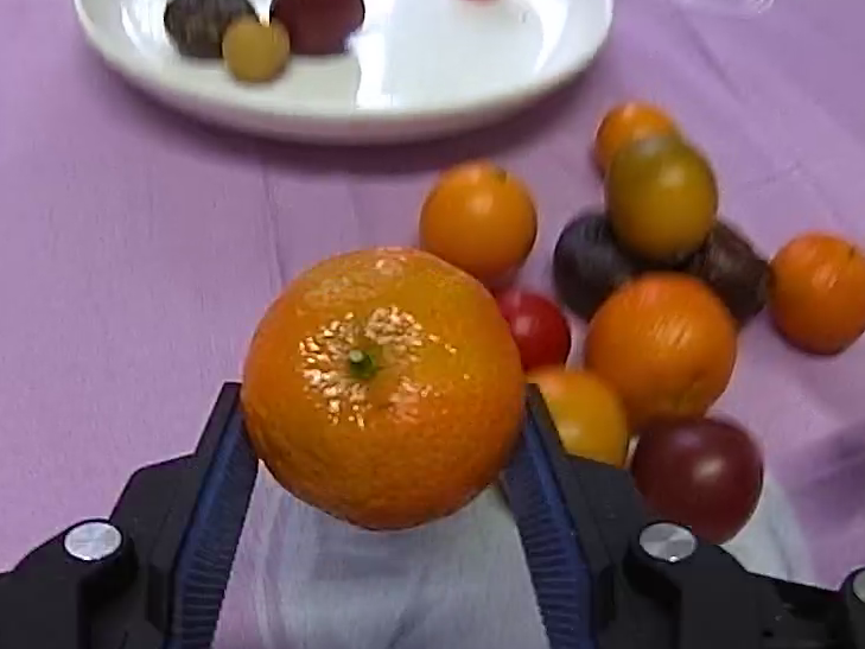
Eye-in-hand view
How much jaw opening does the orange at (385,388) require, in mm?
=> Somewhere near 41 mm.
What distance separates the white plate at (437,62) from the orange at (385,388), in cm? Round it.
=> It comes to 25 cm.
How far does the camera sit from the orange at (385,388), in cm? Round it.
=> Depth: 10 cm.
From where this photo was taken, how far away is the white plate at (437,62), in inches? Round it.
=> It's about 13 in away.
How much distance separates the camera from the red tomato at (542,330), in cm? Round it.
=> Somewhere near 20 cm.
